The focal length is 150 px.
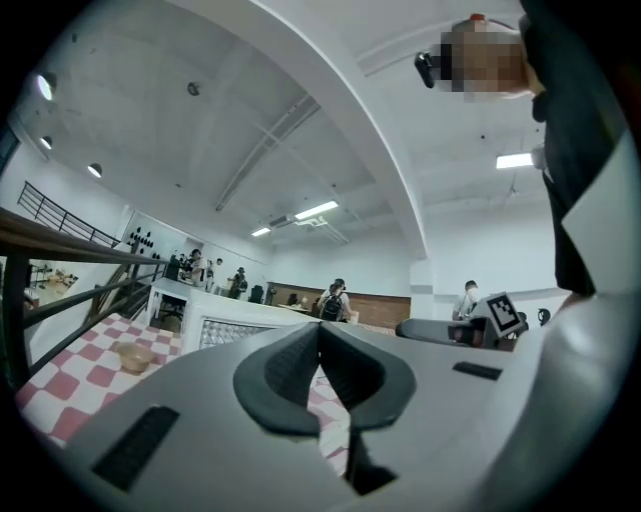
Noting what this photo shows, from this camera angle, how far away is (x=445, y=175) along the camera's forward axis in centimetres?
200.2

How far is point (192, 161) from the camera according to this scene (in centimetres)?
289.6

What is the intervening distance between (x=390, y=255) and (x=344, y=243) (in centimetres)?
137.7

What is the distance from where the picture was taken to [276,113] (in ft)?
5.985

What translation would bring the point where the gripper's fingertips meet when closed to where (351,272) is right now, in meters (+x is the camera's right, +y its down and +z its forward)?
(0.846, 0.483, 3.709)

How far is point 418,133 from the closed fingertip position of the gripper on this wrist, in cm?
276.9

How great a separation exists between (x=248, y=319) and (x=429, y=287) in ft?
9.871

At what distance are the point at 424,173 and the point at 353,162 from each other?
124.9cm

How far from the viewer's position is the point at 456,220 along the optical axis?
2.424 m

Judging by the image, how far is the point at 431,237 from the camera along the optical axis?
2705 millimetres

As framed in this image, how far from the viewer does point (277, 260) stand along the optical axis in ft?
19.960

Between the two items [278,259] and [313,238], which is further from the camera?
[278,259]

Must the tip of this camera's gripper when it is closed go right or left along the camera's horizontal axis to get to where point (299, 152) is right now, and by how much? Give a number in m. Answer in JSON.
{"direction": "left", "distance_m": 0.341}

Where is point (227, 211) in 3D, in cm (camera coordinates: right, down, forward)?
(-343.0, -154.0, 516.4)

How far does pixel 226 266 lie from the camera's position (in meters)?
5.188

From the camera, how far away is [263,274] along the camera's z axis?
608.2 centimetres

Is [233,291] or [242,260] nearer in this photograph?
[233,291]

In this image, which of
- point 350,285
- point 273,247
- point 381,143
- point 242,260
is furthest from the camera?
point 273,247

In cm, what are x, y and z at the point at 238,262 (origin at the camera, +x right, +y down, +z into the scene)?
(-308.2, 42.0, 549.1)

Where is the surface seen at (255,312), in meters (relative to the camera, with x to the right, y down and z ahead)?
(-0.163, 0.161, 0.366)

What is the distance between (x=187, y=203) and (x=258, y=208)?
109.63 inches

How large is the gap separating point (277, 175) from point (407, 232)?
2877mm

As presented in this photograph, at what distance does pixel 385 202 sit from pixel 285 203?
262.9cm

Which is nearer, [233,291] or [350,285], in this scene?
[350,285]

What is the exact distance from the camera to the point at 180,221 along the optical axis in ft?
13.807

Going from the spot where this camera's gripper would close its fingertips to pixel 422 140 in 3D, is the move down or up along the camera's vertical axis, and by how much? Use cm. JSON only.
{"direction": "up", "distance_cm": 174.6}

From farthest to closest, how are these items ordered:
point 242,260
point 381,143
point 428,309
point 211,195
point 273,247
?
1. point 273,247
2. point 242,260
3. point 211,195
4. point 428,309
5. point 381,143
